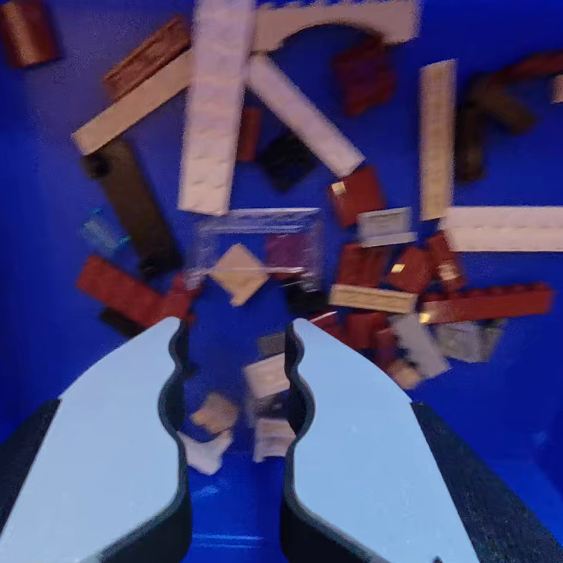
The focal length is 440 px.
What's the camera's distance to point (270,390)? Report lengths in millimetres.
Roughly 190 millimetres from the viewpoint.
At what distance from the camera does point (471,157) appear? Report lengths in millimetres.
164 millimetres from the camera.
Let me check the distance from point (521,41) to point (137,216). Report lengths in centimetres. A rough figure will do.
approx 14 centimetres
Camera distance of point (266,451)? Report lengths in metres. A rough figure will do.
Approximately 0.20 metres.
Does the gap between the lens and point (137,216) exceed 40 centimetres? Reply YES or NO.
NO.
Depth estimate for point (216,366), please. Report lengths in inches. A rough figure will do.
It's about 8 inches away.
